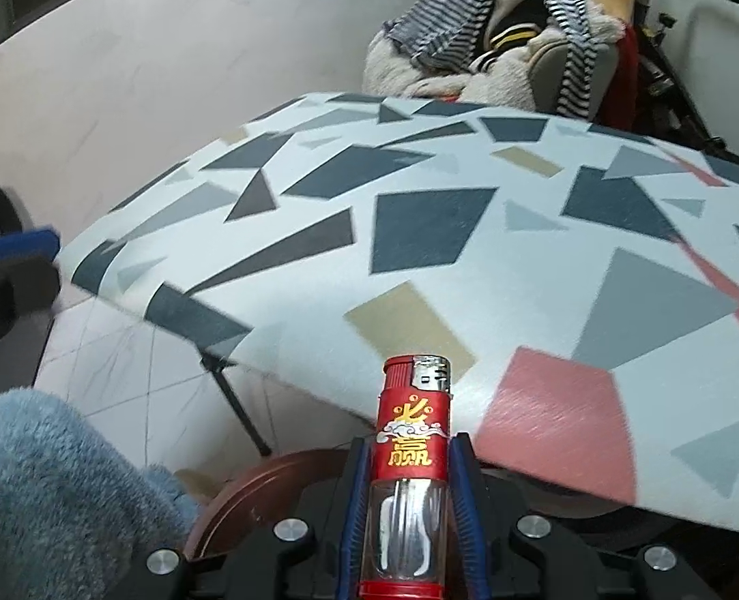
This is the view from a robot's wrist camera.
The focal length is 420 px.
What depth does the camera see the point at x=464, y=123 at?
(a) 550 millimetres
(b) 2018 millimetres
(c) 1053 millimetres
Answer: (a) 550 millimetres
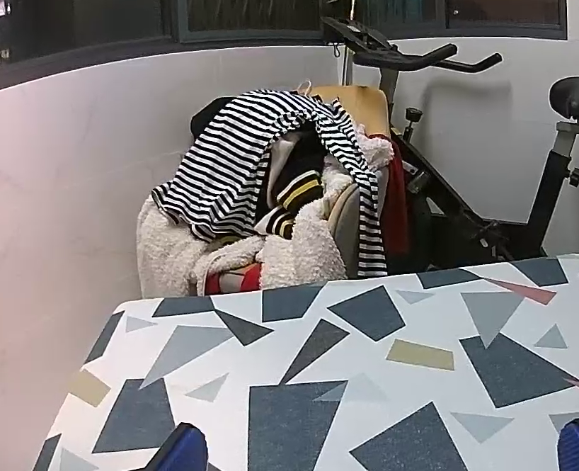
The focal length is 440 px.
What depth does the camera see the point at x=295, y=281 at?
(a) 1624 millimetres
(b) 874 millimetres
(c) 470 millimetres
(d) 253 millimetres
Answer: (b) 874 millimetres
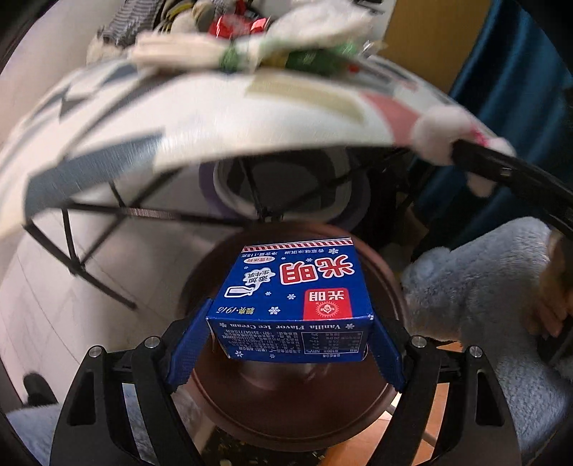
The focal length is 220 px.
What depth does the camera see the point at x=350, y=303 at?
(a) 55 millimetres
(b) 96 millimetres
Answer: (b) 96 millimetres
